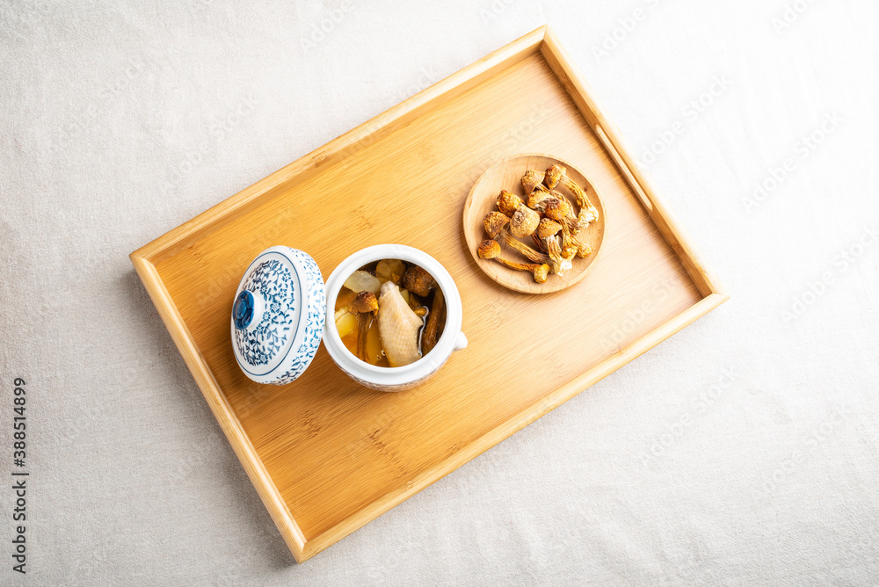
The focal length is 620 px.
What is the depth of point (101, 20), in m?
0.658
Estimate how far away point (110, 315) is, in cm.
60.2
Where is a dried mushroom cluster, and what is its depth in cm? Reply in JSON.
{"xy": [540, 224], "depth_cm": 52.2}
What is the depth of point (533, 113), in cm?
55.8
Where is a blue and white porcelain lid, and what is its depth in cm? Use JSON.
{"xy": [279, 315], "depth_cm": 43.5}
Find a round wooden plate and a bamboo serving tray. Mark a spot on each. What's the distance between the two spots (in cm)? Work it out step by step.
Round wooden plate: pixel (513, 184), depth ≈ 53.9 cm
Bamboo serving tray: pixel (421, 206), depth ≈ 54.2 cm
Gap in the image plane ≈ 8.2 cm
Depth gap = 54.2 − 53.9 = 0.3 cm
Distance = √(gap in the image plane² + depth gap²) = √(8.2² + 0.3²) = 8.2 cm
